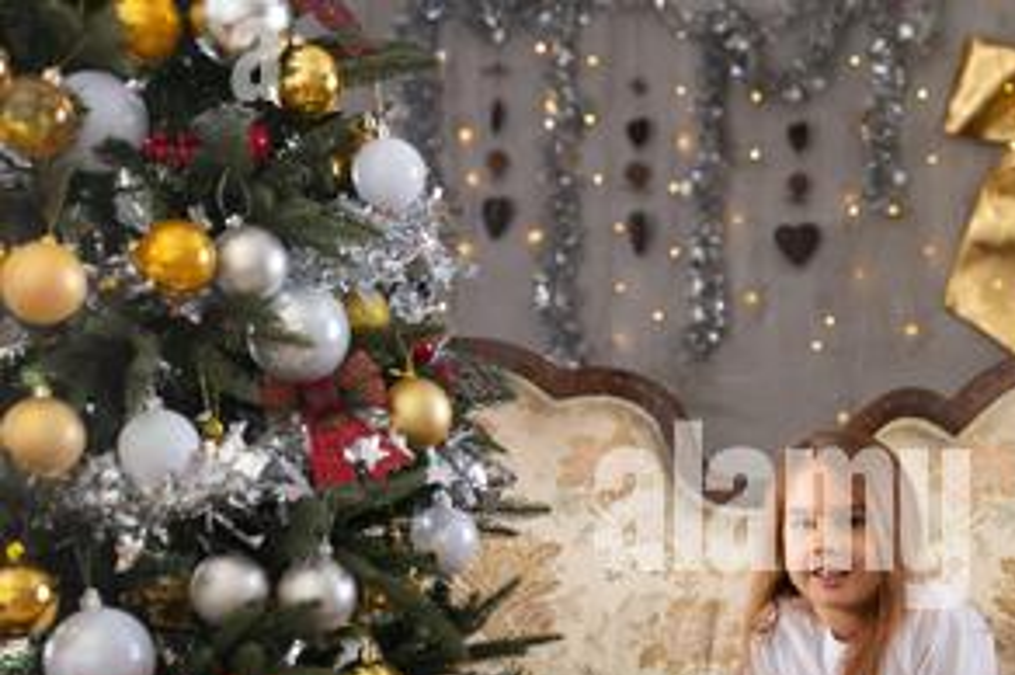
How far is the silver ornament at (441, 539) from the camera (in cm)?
233.6
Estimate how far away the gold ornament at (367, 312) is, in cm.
227.9
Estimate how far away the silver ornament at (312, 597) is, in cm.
207.8
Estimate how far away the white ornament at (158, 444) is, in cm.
198.9
